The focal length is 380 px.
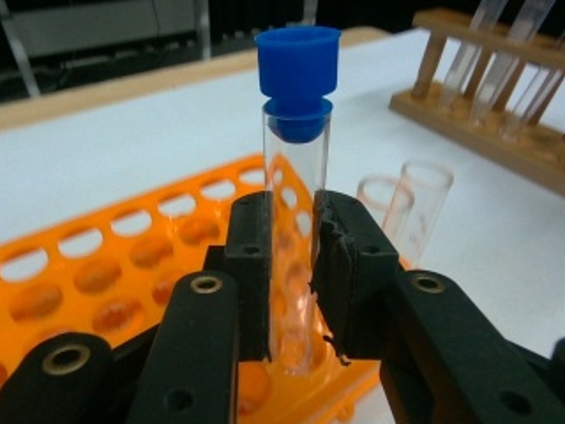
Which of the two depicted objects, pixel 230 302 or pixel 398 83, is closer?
pixel 230 302

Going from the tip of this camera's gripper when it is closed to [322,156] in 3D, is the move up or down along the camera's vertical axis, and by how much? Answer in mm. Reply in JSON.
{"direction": "up", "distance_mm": 18}

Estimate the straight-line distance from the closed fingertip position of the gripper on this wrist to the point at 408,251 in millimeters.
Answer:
44

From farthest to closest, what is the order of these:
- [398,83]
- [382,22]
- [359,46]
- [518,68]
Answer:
[382,22], [359,46], [398,83], [518,68]

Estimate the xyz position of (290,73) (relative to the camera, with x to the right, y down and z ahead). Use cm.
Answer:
(0.1, -2.2, 6.2)

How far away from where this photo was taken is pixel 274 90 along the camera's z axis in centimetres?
6.5

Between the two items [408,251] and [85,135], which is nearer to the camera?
[408,251]

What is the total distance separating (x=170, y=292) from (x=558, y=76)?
0.988 ft

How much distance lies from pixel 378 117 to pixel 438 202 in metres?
0.258

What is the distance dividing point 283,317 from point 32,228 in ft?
0.668

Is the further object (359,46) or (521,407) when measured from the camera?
(359,46)

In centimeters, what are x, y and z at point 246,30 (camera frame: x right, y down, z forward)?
(-22.0, -109.1, 229.8)

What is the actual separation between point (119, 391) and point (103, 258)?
0.101 metres

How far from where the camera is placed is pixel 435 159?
1.033 ft

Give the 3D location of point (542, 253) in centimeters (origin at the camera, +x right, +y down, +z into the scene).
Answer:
(15.9, 2.5, 24.4)

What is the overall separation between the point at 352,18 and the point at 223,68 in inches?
40.59

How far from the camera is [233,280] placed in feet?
0.239

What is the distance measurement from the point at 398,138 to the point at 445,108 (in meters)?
0.055

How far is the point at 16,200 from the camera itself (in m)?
0.242

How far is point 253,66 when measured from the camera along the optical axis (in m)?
0.488

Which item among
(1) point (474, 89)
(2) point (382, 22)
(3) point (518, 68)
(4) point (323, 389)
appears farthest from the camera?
(2) point (382, 22)

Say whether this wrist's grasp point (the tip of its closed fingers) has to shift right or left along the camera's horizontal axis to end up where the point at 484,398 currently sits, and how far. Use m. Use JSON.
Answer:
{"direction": "right", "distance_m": 0.023}

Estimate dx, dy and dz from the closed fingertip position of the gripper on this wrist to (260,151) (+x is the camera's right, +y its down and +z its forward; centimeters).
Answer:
(-2.0, -5.6, 19.2)

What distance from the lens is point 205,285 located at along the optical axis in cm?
7.3

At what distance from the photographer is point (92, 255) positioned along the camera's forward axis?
6.00 inches

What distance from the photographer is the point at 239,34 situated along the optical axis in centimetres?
228.0

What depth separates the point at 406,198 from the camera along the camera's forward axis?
102 mm
